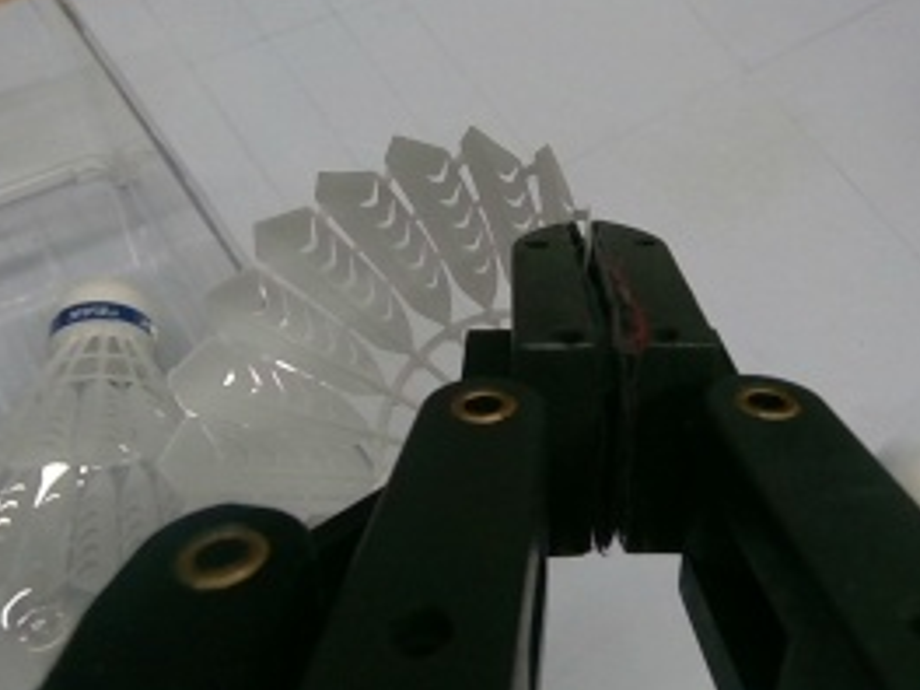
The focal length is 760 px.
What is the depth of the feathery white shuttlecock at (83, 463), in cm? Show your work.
Actual size ≈ 7.5 cm
Edges: (0, 609), (152, 345)
Size in pixels = √((152 − 0)² + (609 − 345)²) = 305 px
Depth = focal length × actual size ÷ size in pixels = 760 × 7.5 ÷ 305 = 18.7 cm
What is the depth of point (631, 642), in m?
0.225
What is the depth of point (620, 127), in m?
0.308
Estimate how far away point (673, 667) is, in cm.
22.5
